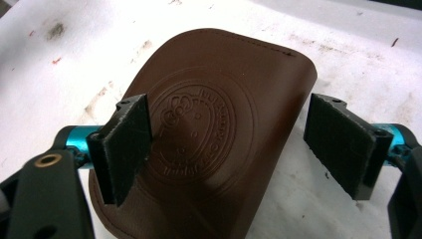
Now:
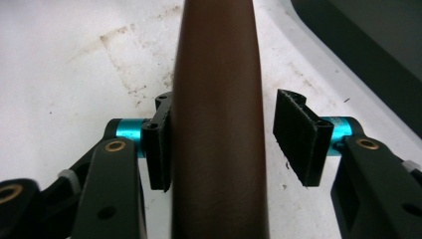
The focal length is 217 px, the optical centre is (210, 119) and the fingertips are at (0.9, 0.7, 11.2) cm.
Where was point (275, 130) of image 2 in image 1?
[307, 136]
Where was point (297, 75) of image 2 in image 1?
[307, 45]
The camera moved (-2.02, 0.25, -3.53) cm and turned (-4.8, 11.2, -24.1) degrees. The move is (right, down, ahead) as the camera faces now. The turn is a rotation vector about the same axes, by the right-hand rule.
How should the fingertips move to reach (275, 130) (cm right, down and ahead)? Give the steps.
Same point in image 1: (307, 136)
Lens distortion: small
Corrected for the turn = (307, 136) rotated by (4.8, -11.2, 24.1) degrees = (250, 145)
Parallax in x = 250 - 275 = -25 px
Pixels from centre = 250 - 210 = 40 px
Depth = (focal length * move right - pixels from centre * move ahead) / parallax = (217 * (-2.02) - 40 * (-3.53)) / (-25) = (-438.34 - (-141.2)) / (-25) = -297.14 / (-25) = 11.9 cm
Right of the camera = (x - centre x) * depth / focal length = (275 - 210) * 11.9 / 217 = 3.6 cm
Down from the camera = (y - centre y) * depth / focal length = (130 - 119) * 11.9 / 217 = 0.6 cm
Offset = (right, down, depth) - fingertips = (3.6, 0.6, 11.9) - (0.9, 0.7, 11.2) = (2.7, -0.1, 0.7) cm
Would closing now pinch that exact spot? maybe
